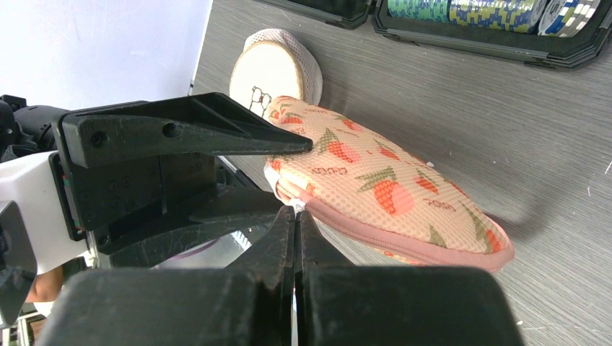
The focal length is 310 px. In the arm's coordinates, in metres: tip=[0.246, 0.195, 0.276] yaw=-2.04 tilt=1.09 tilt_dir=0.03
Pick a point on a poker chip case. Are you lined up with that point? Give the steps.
Poker chip case: pixel (549, 52)
Where the gripper would land if it went straight down: (460, 196)
Error right in the image ≈ 0.085 m
Error up in the image ≈ 0.118 m
Image right, in the arm's axes = (cos(yaw), sin(yaw)) = (cos(-2.04), sin(-2.04)) = (-0.452, -0.892)
Image up, in the arm's axes = (-sin(yaw), cos(yaw)) = (0.892, -0.452)
Move = error right × image right + error up × image up = 0.085 × (-0.452, -0.892) + 0.118 × (0.892, -0.452) = (0.067, -0.129) m
New position = tip + move = (0.246, 0.195) + (0.067, -0.129) = (0.313, 0.066) m
Length of the move = √(0.067² + (-0.129)²) = 0.145 m
Lined up (within 0.02 m)? 0.145 ≥ 0.02, so no
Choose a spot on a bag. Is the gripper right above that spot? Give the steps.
Bag: pixel (366, 187)
Where the gripper would land if it went straight down: (460, 196)
Error right in the image ≈ 0.013 m (as if seen from straight overhead; perspective puts the point's pixel left of the landing spot)
Error up in the image ≈ 0.012 m
Image right, in the arm's axes = (cos(yaw), sin(yaw)) = (cos(-2.04), sin(-2.04)) = (-0.452, -0.892)
Image up, in the arm's axes = (-sin(yaw), cos(yaw)) = (0.892, -0.452)
Move = error right × image right + error up × image up = 0.013 × (-0.452, -0.892) + 0.012 × (0.892, -0.452) = (0.005, -0.017) m
New position = tip + move = (0.246, 0.195) + (0.005, -0.017) = (0.251, 0.178) m
Length of the move = √(0.005² + (-0.017)²) = 0.018 m
Lined up (within 0.02 m)? 0.018 < 0.02, so yes
